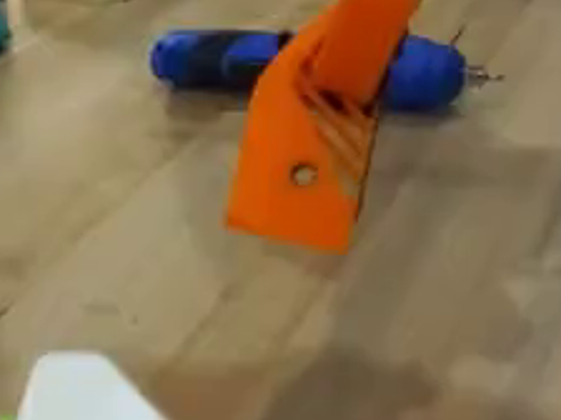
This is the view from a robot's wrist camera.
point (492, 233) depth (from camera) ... 490 millimeters
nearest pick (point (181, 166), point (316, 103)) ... point (316, 103)
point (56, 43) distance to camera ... 700 millimeters
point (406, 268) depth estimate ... 468 millimeters
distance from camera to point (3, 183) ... 543 millimeters
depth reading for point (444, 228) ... 495 millimeters
